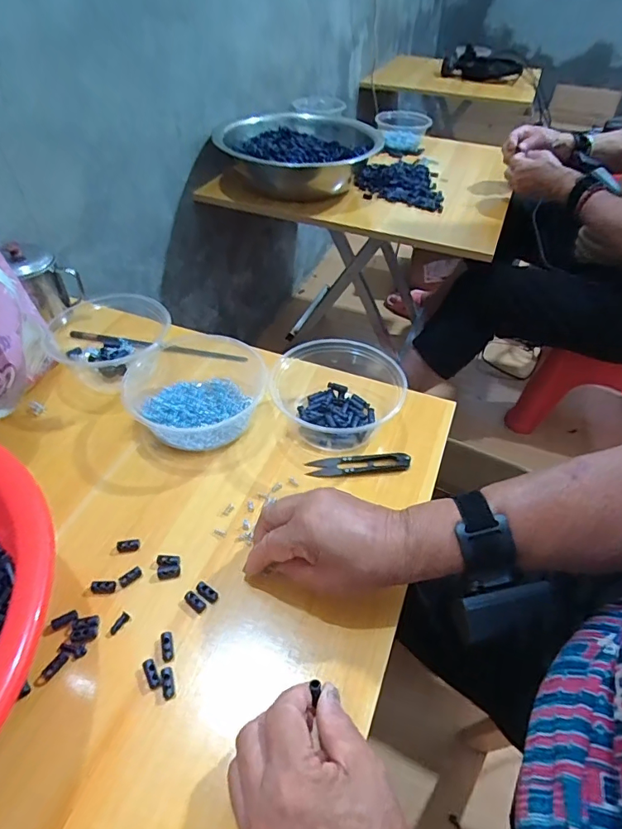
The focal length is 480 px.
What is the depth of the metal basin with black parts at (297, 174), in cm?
95.1
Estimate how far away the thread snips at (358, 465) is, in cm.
47.6
